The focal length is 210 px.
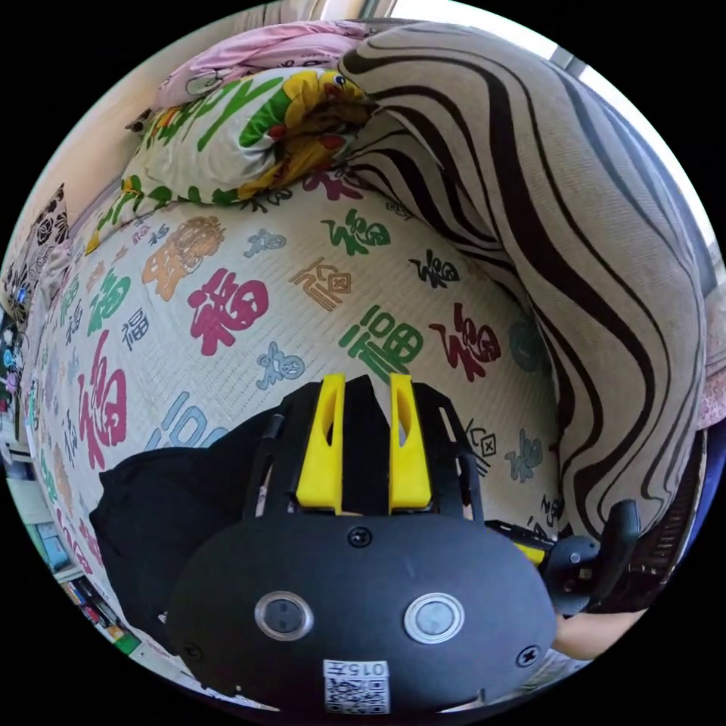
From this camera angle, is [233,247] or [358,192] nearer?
[233,247]

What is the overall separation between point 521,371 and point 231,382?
39.6 centimetres

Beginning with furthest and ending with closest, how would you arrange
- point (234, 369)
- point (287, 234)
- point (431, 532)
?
point (287, 234) → point (234, 369) → point (431, 532)

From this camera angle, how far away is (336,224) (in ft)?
0.91

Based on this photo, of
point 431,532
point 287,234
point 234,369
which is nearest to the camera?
point 431,532

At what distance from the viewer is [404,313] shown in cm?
26.1

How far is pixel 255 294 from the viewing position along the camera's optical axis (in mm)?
229

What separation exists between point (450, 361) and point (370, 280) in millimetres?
147

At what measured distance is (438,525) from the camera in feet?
0.15

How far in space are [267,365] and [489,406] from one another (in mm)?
280

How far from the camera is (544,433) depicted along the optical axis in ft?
0.86

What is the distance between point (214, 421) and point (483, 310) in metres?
0.39

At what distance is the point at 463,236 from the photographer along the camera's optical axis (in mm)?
277

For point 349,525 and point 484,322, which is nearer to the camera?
point 349,525

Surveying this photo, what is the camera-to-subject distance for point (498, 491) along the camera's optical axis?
227mm

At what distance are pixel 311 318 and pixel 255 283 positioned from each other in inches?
3.57

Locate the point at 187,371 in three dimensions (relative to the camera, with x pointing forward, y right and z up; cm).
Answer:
(19.2, -21.0, -0.2)

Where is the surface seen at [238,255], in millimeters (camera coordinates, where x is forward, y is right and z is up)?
(238, -181, 159)

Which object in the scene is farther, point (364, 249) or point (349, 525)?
point (364, 249)

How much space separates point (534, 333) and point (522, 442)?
0.641 ft

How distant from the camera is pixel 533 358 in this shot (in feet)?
0.96

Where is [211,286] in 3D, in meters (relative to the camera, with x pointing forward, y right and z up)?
(0.221, -0.207, 0.110)

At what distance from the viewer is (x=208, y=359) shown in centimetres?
20.1
